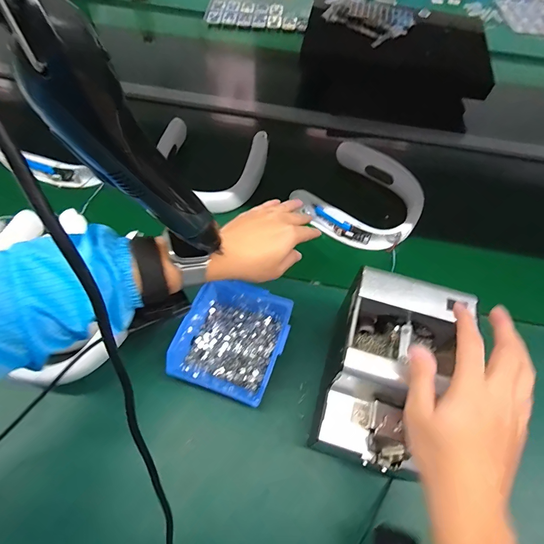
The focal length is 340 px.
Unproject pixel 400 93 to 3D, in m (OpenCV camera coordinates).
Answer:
(0.306, -0.424, 0.813)

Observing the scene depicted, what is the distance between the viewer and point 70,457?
43.2 centimetres

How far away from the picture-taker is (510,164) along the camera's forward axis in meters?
0.821

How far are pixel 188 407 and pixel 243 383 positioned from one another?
77 mm

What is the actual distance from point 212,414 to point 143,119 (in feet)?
2.276

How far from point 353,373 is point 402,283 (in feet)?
0.379

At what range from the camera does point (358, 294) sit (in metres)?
0.362

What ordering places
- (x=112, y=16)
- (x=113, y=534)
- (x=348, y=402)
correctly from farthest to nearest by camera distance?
(x=112, y=16), (x=113, y=534), (x=348, y=402)

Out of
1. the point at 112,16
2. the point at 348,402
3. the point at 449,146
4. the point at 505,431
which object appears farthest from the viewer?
the point at 112,16

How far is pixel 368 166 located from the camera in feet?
2.156

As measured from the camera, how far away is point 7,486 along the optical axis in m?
0.399

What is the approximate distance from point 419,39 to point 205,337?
82.8 cm

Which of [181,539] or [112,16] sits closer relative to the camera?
[181,539]

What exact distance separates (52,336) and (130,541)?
31.0cm

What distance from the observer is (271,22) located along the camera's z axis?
3.325ft

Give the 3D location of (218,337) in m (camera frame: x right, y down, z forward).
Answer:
(-0.073, 0.091, 0.473)

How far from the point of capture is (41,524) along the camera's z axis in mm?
403

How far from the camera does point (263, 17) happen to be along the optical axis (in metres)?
1.020

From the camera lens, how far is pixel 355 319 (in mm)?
353

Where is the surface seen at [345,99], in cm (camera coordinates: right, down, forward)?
(17.7, -41.8, 82.9)

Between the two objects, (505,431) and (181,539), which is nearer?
(505,431)

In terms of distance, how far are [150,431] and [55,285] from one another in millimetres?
249

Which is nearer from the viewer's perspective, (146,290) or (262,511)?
(146,290)
